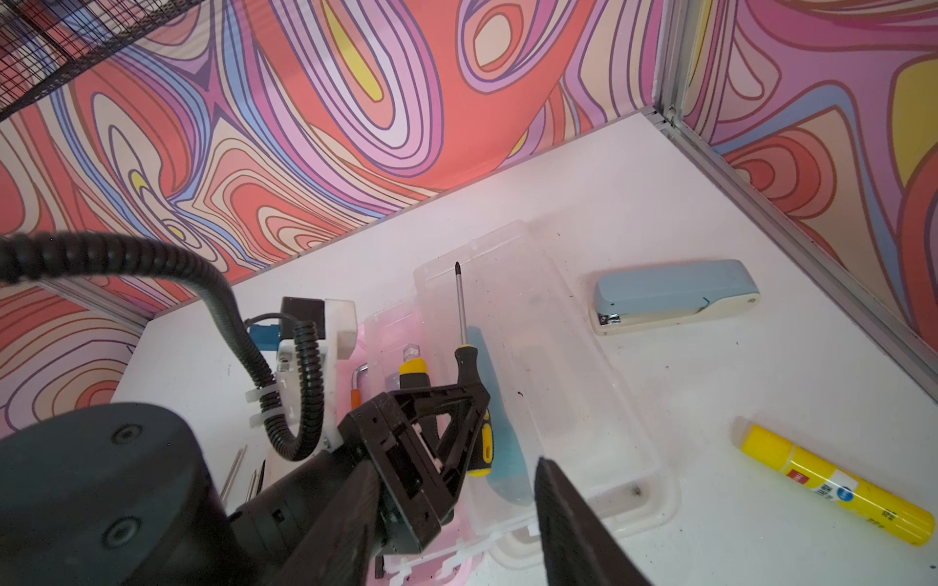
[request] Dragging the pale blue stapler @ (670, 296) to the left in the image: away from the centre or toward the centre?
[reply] Toward the centre
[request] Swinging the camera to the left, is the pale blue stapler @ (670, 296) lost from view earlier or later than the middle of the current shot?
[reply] Earlier
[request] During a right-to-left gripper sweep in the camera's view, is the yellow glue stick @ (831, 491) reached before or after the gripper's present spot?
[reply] Before
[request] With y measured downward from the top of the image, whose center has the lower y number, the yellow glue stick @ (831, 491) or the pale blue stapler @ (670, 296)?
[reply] The pale blue stapler
